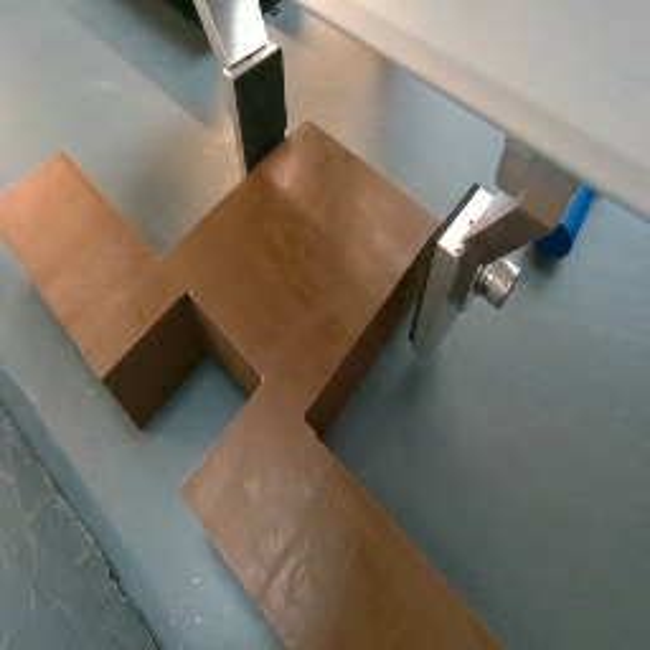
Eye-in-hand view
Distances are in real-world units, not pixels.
The estimated distance from the point at x=389, y=531 to the point at x=412, y=257 is 0.07 meters.
The estimated distance from the point at x=537, y=77 to the point at x=285, y=511 is 0.09 meters.
The estimated distance from the point at x=293, y=326 to the point at x=470, y=539 is 0.07 meters.
Looking at the point at x=293, y=326 and the point at x=285, y=511, what sits nearer the lens is the point at x=285, y=511.
Of the point at x=389, y=531 and the point at x=537, y=77, nearest the camera position is the point at x=537, y=77.
Looking at the point at x=470, y=539 and the point at x=295, y=524, the camera sits closer to the point at x=295, y=524.
The point at x=412, y=257 appears at a camera distance of 0.13 meters.
